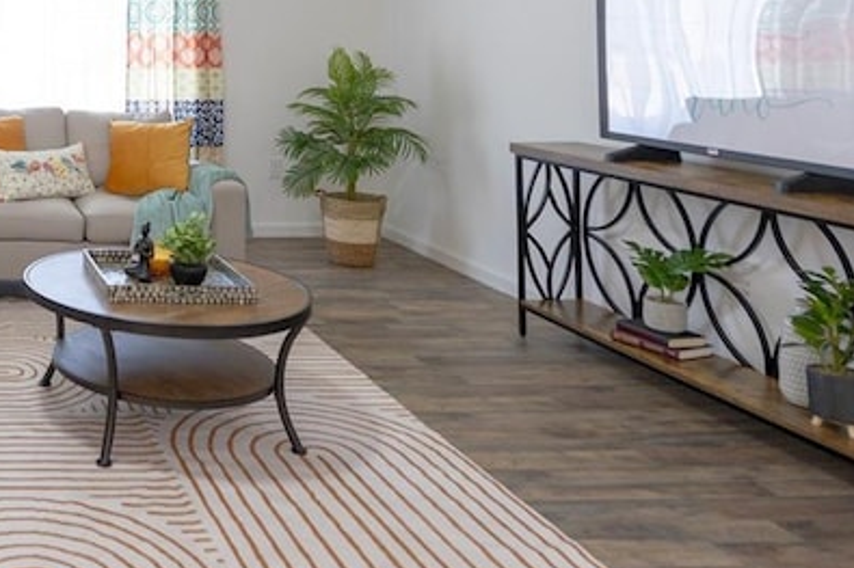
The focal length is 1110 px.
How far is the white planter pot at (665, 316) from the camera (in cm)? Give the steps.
Edges: (642, 314), (687, 314)
True size ~ 15.6 cm
Apparent size = 687 - 642 = 45 px
Distance = focal length * true size / apparent size = 1110 * 15.6 / 45 = 384.8 cm
